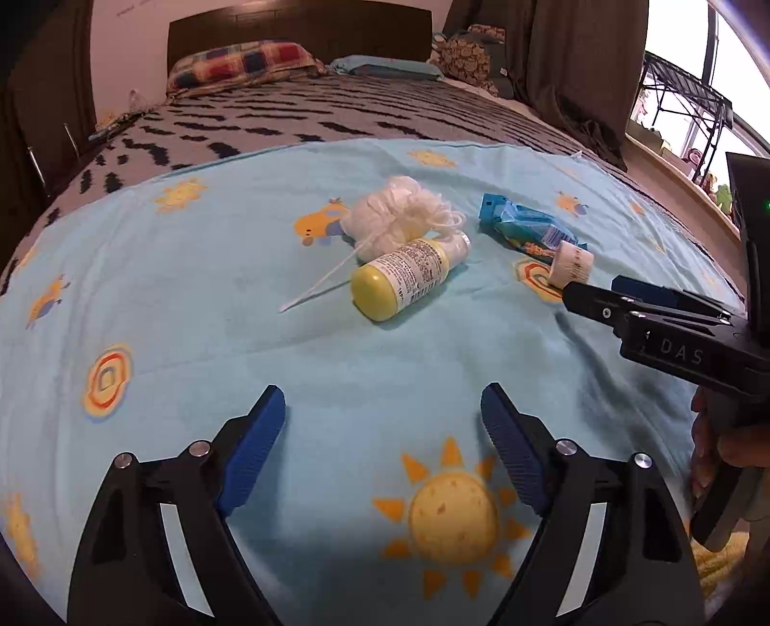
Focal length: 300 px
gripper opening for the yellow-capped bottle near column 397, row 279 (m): 0.03
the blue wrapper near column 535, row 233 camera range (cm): 20
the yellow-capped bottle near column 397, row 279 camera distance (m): 0.15
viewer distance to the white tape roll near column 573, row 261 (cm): 17
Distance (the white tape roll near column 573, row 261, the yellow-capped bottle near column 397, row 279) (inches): 5
